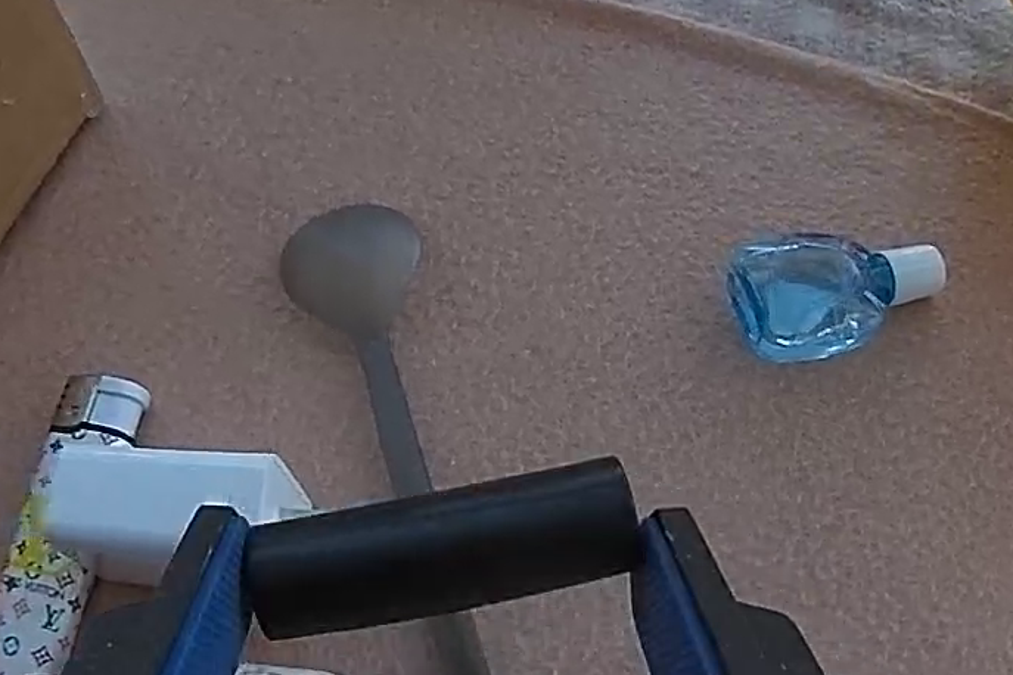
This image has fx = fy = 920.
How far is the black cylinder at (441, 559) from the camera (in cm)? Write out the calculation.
Physical size ≈ 1.6 cm
Edges: (429, 494), (451, 613)
Size in pixels = √((451 - 429)² + (613 - 494)²) = 121 px
Distance from the camera = focal length × physical size / size in pixels = 920 × 1.6 / 121 = 12.2 cm
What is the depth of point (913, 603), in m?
0.168
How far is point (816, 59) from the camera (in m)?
0.253
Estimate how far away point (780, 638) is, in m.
0.085
